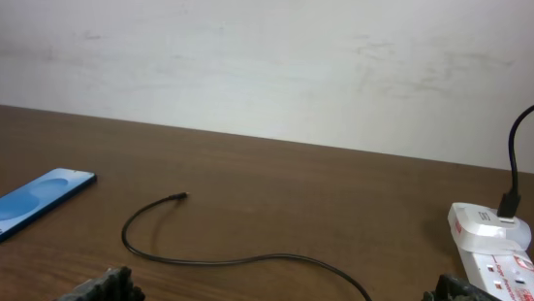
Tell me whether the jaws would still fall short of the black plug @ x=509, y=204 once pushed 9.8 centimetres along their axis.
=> Yes
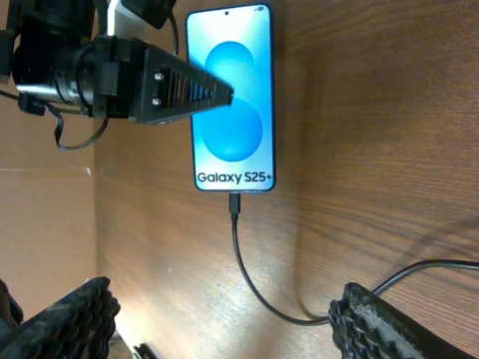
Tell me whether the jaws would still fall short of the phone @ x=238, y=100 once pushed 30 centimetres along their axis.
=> No
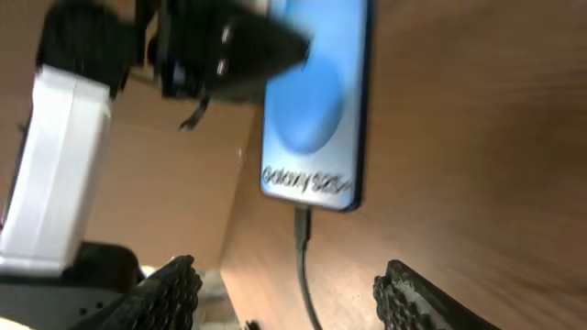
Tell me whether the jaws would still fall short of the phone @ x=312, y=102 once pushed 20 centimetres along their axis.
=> No
